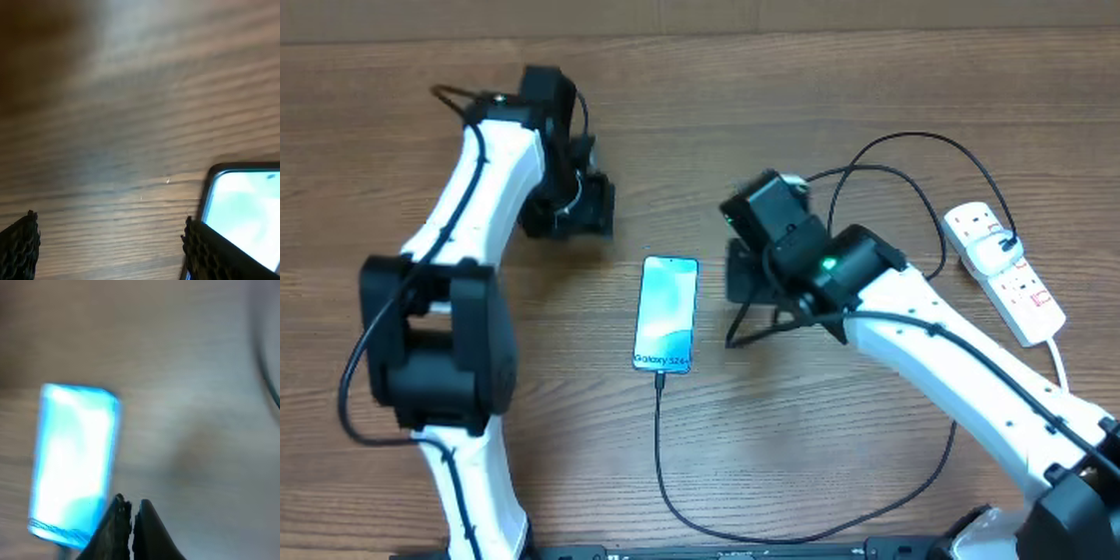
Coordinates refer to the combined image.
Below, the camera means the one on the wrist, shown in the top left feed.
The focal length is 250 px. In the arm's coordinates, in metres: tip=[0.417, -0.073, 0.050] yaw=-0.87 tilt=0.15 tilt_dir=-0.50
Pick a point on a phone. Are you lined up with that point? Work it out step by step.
Phone: pixel (257, 209)
Spot straight below the gripper: (99, 161)
Gap right in the image ≈ 0.104 m
Gap up in the image ≈ -0.038 m
Image right, in the arm's axes = (cos(yaw), sin(yaw)) = (cos(-0.87), sin(-0.87)) = (0.645, -0.764)
Image up, in the arm's axes = (-sin(yaw), cos(yaw)) = (0.764, 0.645)
Move = gap right × image right + gap up × image up = 0.104 × (0.645, -0.764) + (-0.038) × (0.764, 0.645) = (0.038, -0.104) m
Goal = tip + move = (0.417, -0.073) + (0.038, -0.104) = (0.455, -0.177) m
Length of the move = √(0.038² + (-0.104)²) = 0.111 m
Lined up (within 0.02 m)? 0.111 ≥ 0.02, so no
